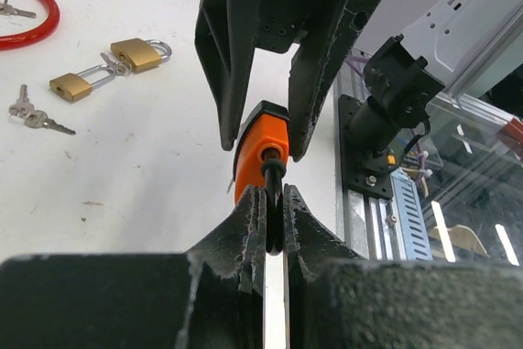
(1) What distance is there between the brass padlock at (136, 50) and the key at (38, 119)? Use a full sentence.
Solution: The straight-line distance between the brass padlock at (136, 50) and the key at (38, 119) is 14.9 centimetres.
